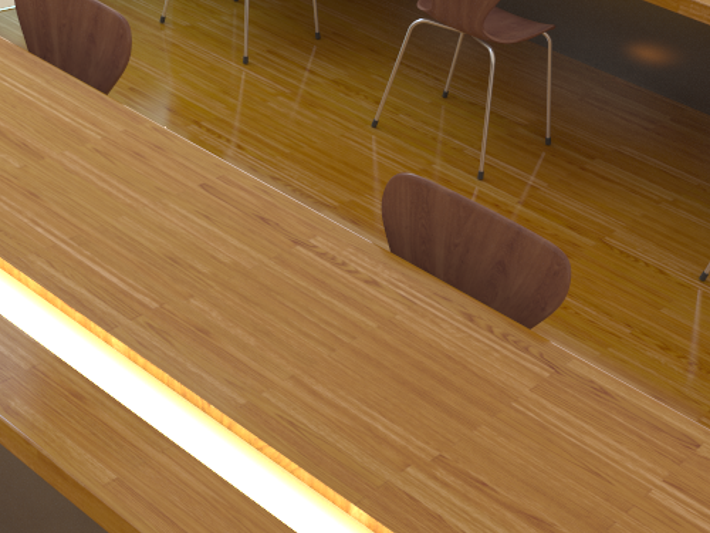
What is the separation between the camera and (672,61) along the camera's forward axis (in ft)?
14.2

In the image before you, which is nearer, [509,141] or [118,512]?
[118,512]

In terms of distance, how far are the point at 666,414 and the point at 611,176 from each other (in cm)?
205

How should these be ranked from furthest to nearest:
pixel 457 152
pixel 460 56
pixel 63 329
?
1. pixel 460 56
2. pixel 457 152
3. pixel 63 329

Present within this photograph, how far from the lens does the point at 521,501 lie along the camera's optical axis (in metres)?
1.67

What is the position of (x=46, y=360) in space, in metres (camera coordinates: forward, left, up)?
(1.80, 0.45, -0.14)

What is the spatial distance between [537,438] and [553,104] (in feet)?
8.50

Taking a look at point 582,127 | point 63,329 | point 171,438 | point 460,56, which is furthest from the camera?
point 460,56

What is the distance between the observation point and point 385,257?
215cm

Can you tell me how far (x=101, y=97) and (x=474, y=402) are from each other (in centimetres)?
111

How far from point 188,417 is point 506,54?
3.04 m

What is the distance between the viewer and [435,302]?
2050 millimetres

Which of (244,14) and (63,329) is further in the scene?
(244,14)

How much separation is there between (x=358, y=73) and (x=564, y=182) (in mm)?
872

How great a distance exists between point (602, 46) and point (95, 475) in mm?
3281

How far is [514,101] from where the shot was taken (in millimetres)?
4214

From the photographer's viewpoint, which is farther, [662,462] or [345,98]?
[345,98]

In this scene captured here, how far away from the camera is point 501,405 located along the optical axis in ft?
6.04

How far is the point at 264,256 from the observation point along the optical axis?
2102mm

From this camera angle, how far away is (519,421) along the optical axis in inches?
71.5

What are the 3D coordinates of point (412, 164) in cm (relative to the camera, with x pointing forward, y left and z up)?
(376, -17, 30)

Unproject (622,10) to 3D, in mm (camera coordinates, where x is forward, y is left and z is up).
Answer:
(4390, -909, 867)

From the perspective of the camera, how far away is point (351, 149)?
379 centimetres
